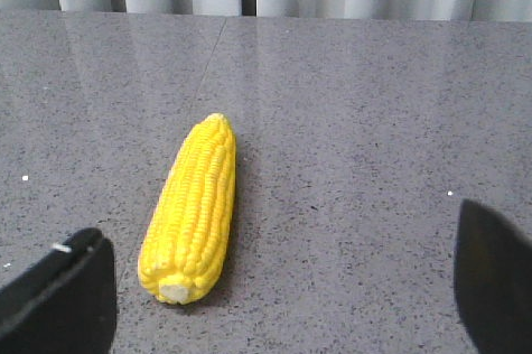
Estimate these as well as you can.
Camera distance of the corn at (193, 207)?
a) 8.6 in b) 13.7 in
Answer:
b)
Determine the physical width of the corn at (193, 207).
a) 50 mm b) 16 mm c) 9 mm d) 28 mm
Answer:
a)
